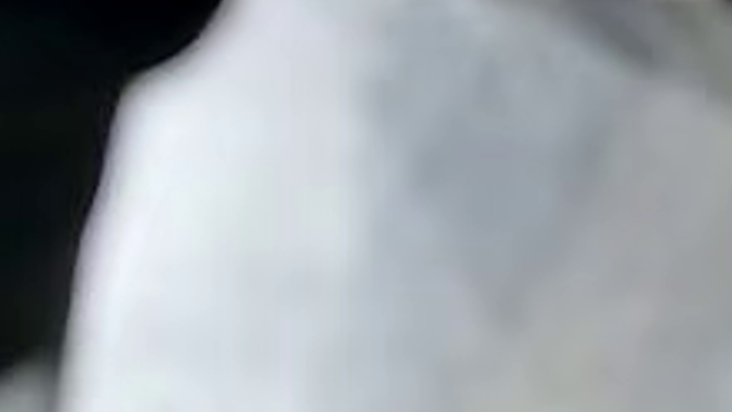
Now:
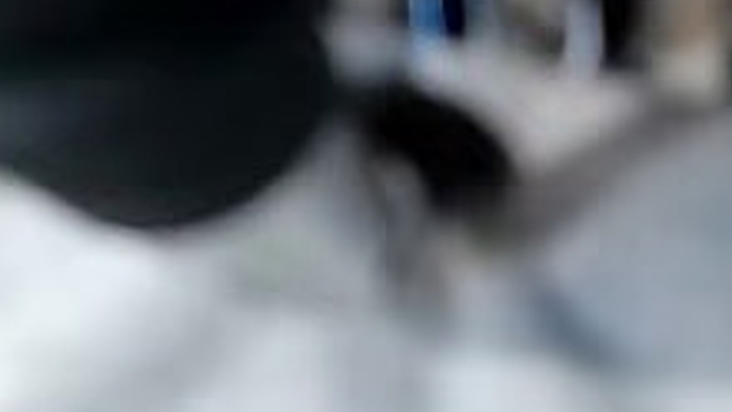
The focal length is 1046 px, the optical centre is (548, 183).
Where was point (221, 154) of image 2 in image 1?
on the gripper
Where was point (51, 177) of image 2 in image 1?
on the gripper
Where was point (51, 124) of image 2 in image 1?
on the gripper
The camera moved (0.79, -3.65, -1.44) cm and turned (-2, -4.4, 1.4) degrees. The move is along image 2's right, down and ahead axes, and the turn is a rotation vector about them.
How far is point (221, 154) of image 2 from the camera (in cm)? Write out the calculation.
Match in image 1: it moves with the camera, so can't triangulate
Depth by eye ~ 7.9 cm
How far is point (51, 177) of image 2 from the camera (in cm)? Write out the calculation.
Match in image 1: it moves with the camera, so can't triangulate
Depth by eye ~ 7.6 cm
